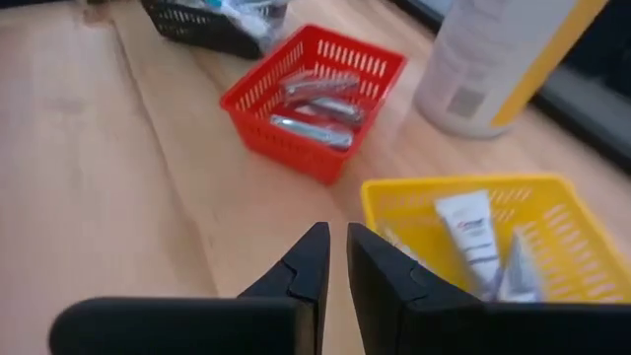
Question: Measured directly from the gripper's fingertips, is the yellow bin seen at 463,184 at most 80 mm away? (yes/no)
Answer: no

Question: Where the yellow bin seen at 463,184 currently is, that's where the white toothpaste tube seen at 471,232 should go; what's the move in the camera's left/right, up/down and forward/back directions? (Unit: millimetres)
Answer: 3 mm to the left; 32 mm up; 6 mm forward

